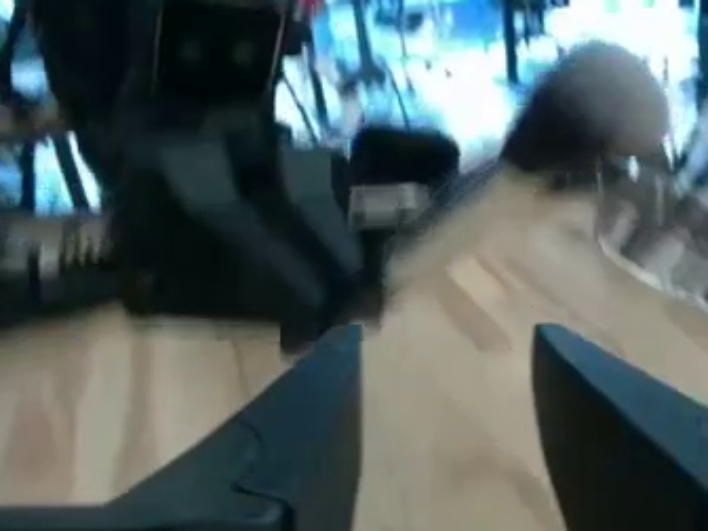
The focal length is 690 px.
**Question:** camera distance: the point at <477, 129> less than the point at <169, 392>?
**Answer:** Nope.

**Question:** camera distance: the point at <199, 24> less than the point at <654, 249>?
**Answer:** Yep.

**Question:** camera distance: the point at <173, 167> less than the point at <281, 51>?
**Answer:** Yep.

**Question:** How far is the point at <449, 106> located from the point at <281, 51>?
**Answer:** 371.3 cm.

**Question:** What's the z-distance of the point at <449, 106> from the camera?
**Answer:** 382.2 cm.

